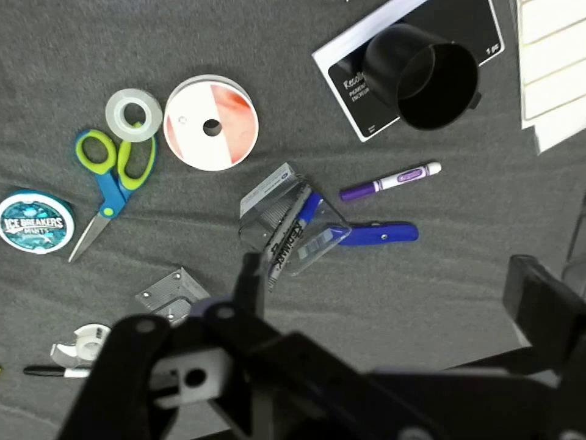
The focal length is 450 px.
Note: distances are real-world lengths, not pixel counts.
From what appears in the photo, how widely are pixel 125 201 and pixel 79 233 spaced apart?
74mm

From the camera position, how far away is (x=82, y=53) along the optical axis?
446 millimetres

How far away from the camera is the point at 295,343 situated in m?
0.095

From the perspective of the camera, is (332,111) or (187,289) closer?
(332,111)

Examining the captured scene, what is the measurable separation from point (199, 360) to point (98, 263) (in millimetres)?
517

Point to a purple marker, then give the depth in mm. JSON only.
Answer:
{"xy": [391, 181], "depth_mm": 591}

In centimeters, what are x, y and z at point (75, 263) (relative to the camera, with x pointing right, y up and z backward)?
(-27.1, -5.5, -57.0)

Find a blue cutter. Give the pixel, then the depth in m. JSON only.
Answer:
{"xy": [379, 234], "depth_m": 0.629}

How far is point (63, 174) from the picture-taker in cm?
50.8

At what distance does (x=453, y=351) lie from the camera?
833 mm

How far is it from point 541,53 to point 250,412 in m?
0.594

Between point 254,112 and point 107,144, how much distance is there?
16.2 cm

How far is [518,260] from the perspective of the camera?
0.502 ft

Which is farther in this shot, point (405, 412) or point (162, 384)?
point (162, 384)

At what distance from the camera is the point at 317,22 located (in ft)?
1.546

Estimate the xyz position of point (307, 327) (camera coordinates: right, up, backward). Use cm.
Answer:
(2.4, -17.2, -71.3)

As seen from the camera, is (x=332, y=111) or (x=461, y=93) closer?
(x=461, y=93)

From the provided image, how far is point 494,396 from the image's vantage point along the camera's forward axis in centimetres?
8.8

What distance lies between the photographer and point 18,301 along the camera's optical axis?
0.583 m
